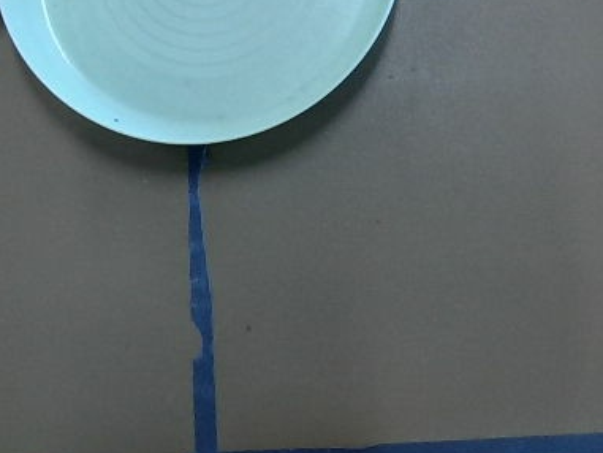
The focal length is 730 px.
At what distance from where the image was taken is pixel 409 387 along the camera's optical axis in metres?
0.316

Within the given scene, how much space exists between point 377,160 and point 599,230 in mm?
102

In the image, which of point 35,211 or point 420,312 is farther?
point 35,211

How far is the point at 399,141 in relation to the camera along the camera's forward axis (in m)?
0.329

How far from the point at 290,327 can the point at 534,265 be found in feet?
0.362

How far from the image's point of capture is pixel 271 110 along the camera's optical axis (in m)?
0.330

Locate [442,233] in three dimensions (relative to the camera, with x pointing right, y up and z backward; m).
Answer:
(0.063, -0.003, -0.322)

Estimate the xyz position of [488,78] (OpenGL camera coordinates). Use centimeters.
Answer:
(8.5, 6.7, -32.9)

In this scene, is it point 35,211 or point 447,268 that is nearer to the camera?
point 447,268

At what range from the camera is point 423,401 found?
314mm

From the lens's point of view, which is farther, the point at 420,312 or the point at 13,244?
the point at 13,244

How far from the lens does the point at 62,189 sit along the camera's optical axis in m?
0.342

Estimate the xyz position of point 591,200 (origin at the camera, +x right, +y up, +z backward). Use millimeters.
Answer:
(128, 12, -318)

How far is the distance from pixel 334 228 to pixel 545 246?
9.3cm

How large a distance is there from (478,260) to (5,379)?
21.8cm

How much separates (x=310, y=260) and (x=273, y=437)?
7.9 centimetres

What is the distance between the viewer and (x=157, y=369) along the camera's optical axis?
12.88 inches

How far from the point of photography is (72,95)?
33.2cm

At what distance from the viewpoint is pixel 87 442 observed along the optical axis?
0.326 m

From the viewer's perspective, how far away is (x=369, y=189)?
1.076 ft

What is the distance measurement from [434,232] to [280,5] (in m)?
0.126
